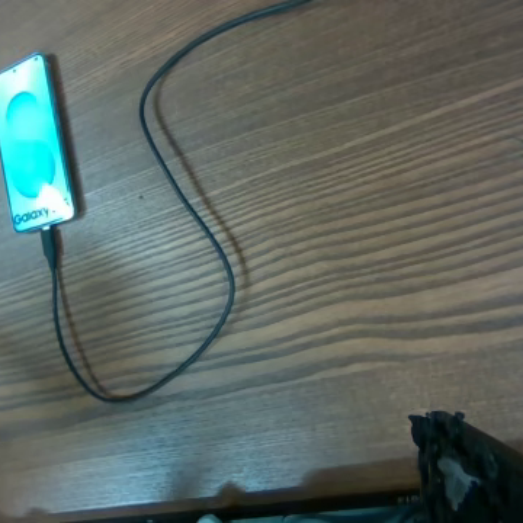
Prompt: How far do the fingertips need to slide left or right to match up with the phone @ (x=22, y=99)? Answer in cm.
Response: About 15.3 cm to the left, I think.

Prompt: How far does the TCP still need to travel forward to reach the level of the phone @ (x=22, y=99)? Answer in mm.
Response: 361 mm or so.

